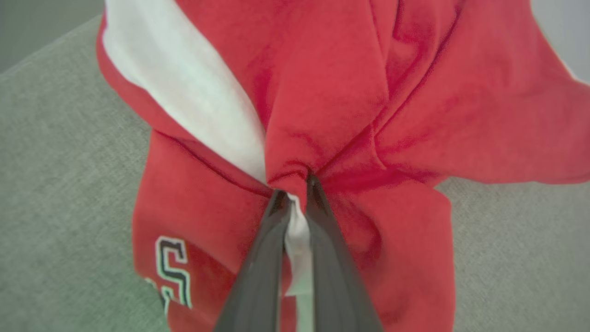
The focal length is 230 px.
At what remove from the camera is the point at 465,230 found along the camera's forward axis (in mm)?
120

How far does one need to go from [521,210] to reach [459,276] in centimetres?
6.5

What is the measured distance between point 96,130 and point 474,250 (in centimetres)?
19.6

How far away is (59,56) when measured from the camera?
0.301ft

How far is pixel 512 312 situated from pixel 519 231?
0.049m

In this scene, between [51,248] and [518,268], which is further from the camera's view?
[518,268]

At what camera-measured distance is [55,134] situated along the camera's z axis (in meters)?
0.086

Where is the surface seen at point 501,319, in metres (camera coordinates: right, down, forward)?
(0.123, 0.085, 0.124)

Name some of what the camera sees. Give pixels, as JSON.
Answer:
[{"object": "garment", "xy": [332, 91]}]

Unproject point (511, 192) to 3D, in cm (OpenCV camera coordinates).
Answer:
(13.4, 1.0, 13.2)

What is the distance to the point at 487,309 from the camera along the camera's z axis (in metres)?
0.121

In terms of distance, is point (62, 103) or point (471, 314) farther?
point (471, 314)

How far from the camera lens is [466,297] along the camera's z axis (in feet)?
0.386

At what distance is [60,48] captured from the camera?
0.304 ft

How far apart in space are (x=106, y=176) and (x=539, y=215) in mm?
245

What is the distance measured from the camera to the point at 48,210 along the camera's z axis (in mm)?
83

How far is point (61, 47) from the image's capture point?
9.3 centimetres

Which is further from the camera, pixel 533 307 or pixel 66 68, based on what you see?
pixel 533 307
